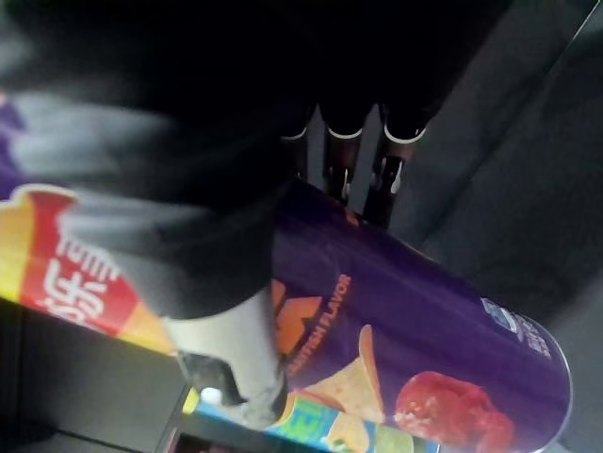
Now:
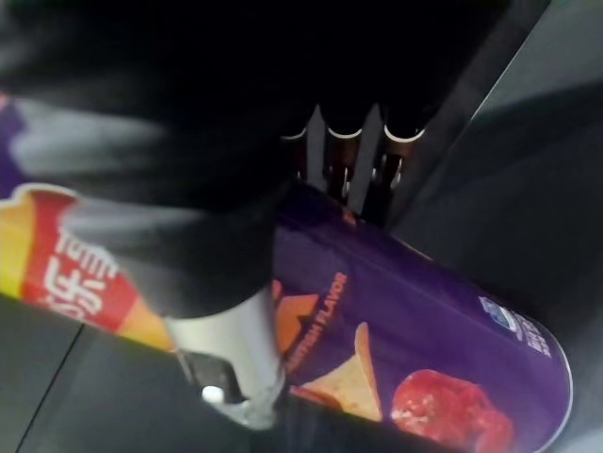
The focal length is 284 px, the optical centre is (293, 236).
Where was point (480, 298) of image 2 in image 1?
on the gripper
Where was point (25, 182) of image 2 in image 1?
on the gripper
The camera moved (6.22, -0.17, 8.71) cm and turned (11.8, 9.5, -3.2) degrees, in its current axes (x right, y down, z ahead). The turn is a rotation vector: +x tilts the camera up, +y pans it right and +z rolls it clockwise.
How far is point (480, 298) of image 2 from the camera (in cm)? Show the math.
Match in image 1: it moves with the camera, so can't triangulate
Depth ~ 10.8 cm
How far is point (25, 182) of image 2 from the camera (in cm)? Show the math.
Match in image 1: it moves with the camera, so can't triangulate
Depth ~ 5.8 cm
